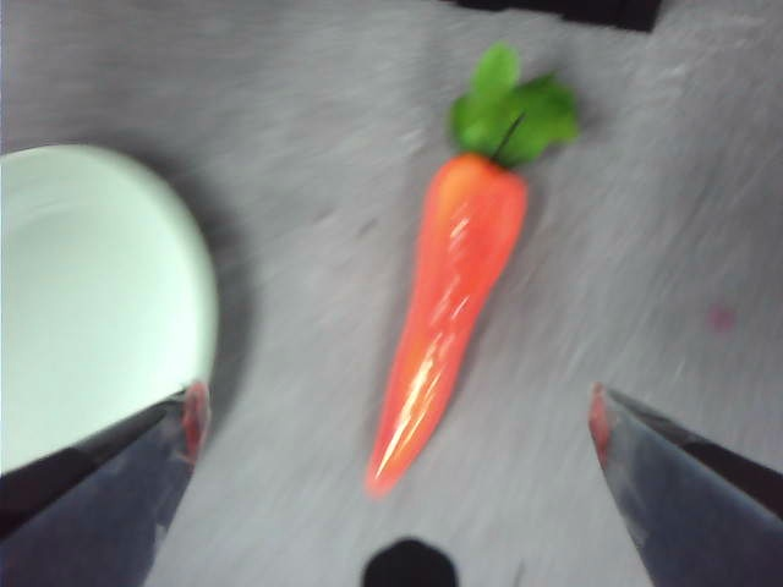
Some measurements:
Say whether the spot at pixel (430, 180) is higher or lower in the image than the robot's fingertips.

The spot at pixel (430, 180) is higher in the image.

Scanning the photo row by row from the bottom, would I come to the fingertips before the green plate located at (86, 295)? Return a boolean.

True.

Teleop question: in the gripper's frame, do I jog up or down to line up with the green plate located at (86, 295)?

Move down.

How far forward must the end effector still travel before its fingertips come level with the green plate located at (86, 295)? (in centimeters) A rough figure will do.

Approx. 15cm.

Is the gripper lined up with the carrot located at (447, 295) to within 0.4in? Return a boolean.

false

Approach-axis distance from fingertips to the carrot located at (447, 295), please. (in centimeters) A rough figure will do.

I'd say 9cm.

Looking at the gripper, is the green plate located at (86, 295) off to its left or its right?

For the green plate located at (86, 295), it's left.

